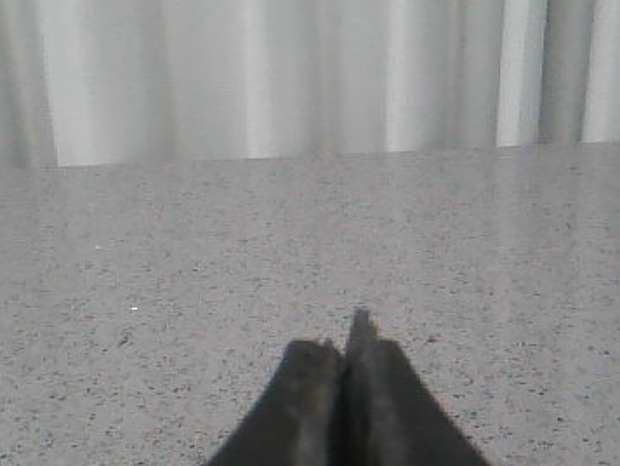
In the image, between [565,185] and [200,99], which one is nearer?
[565,185]

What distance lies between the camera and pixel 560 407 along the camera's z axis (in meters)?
0.434

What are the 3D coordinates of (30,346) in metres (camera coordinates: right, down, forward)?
(-0.164, 0.067, 0.515)

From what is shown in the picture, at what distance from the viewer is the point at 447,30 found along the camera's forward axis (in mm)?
771

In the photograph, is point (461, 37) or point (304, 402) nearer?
point (304, 402)

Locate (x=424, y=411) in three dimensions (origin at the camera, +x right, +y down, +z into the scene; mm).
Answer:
(13, 20, 97)

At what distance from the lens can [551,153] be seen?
785 mm

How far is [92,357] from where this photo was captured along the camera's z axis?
499mm

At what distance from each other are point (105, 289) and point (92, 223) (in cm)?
11.6

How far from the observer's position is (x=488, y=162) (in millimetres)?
772

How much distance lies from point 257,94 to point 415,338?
356 mm

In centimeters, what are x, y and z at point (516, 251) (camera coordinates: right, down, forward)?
(14.7, 1.3, 60.0)

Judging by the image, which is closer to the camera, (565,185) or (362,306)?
(362,306)

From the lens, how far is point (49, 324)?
1.763 ft

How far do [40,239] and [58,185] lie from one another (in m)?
0.115

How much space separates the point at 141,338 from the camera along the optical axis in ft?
1.696

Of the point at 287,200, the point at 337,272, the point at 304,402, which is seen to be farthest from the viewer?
the point at 287,200

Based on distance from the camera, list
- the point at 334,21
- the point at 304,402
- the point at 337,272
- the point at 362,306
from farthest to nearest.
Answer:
the point at 334,21 → the point at 337,272 → the point at 362,306 → the point at 304,402

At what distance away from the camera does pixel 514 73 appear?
77.6 centimetres

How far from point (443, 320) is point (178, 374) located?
0.161 meters

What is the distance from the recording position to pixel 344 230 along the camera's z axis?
2.116ft

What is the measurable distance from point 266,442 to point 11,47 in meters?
0.761
